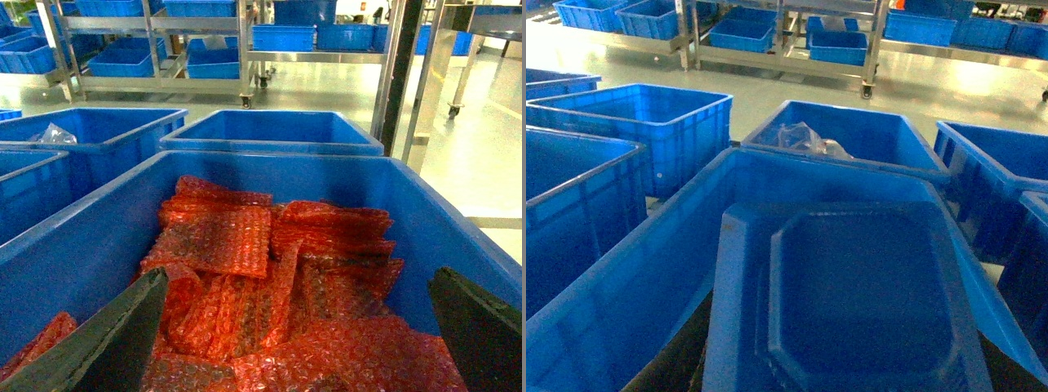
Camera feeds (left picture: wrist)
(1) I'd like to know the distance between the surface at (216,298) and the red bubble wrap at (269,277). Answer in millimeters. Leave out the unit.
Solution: 74
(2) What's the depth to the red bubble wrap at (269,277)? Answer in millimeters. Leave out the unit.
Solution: 347
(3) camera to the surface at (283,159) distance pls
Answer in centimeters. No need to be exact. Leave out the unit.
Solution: 48
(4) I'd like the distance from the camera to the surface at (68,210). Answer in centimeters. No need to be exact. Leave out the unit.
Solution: 28
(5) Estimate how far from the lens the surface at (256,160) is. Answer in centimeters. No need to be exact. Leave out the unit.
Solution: 48
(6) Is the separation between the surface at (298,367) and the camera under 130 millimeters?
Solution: no
